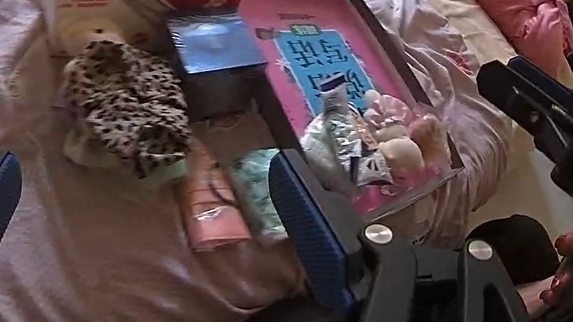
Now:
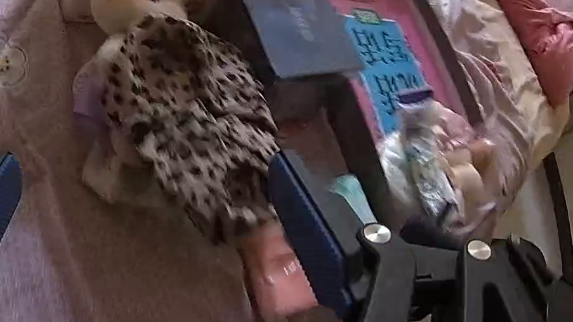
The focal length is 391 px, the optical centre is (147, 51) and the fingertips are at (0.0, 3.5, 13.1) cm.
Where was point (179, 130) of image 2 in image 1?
[111, 105]
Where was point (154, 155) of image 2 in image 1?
[95, 121]
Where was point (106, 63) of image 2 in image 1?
[68, 72]
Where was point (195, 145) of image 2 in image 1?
[120, 113]
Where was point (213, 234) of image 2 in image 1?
[135, 171]
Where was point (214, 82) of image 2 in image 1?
[141, 79]
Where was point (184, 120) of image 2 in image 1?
[114, 99]
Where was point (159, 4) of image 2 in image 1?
[103, 34]
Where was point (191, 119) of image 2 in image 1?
[118, 98]
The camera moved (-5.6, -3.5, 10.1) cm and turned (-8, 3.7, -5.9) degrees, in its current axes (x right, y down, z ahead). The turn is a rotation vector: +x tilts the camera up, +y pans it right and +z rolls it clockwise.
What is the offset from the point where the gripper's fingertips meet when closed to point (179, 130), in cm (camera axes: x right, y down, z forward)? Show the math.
In image 1: (111, 105)
Lens distortion: small
Corrected for the turn = (111, 105) rotated by (8, -3.7, 5.9) degrees = (83, 45)
Parallax in x = 83 − 179 = -96 px
Pixels from centre = 83 − 147 = -64 px
Depth = (focal length × move right − pixels from centre × move ahead) ÷ parallax = (391 × (-5.6) − (-64) × 10.1) ÷ (-96) = (-2189.6 − (-646.4)) ÷ (-96) = -1543.2 ÷ (-96) = 16.1 cm
Right of the camera = (x − centre x) × depth ÷ focal length = (179 − 147) × 16.1 ÷ 391 = 1.3 cm
Down from the camera = (y − centre y) × depth ÷ focal length = (130 − 51) × 16.1 ÷ 391 = 3.3 cm
From the fingertips = (right, down, depth) − fingertips = (1.3, 3.3, 16.1) − (0.0, 3.5, 13.1) = (1.3, -0.2, 3.0) cm
Between the fingers? no
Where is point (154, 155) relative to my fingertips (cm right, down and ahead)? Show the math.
In image 1: (95, 121)
Lens distortion: small
Corrected for the turn = (95, 121) rotated by (8, -3.7, 5.9) degrees = (66, 59)
Parallax in y = 59 − 155 = -96 px
Pixels from centre = 59 − 51 = 8 px
Depth = (focal length × move down − pixels from centre × move ahead) ÷ parallax = (391 × (-3.5) − 8 × 10.1) ÷ (-96) = (-1368.5 − 80.8) ÷ (-96) = -1449.3 ÷ (-96) = 15.1 cm
Right of the camera = (x − centre x) × depth ÷ focal length = (154 − 147) × 15.1 ÷ 391 = 0.3 cm
Down from the camera = (y − centre y) × depth ÷ focal length = (155 − 51) × 15.1 ÷ 391 = 4.0 cm
From the fingertips = (right, down, depth) − fingertips = (0.3, 4.0, 15.1) − (0.0, 3.5, 13.1) = (0.3, 0.5, 2.0) cm
Between the fingers? no
